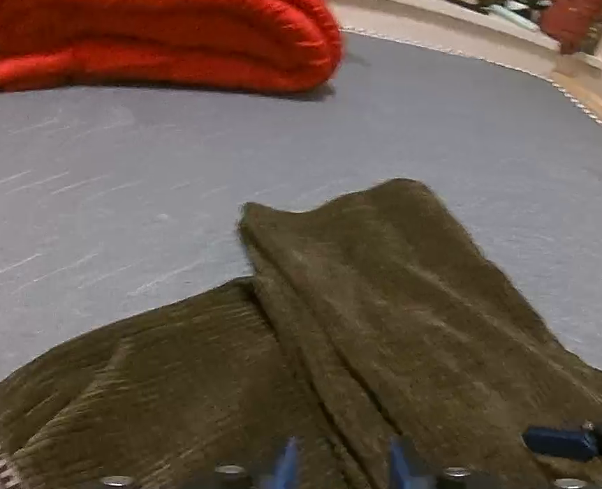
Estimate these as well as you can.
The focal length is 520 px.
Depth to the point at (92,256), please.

Estimated at 45.9 centimeters.

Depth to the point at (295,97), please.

Estimated at 87.1 centimeters.

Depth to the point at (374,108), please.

Estimated at 90.2 centimeters.

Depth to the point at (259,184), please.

Estimated at 61.3 centimeters.

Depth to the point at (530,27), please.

Estimated at 142.5 centimeters.

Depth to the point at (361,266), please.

Estimated at 47.0 centimeters.

